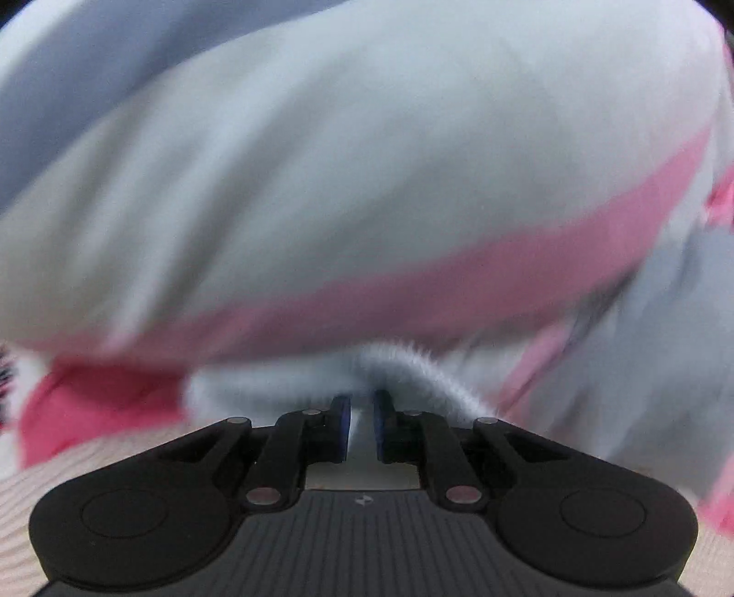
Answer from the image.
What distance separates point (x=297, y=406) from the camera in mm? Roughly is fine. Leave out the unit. 120
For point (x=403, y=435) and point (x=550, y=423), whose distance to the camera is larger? point (x=550, y=423)
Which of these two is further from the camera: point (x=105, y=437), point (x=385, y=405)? point (x=105, y=437)
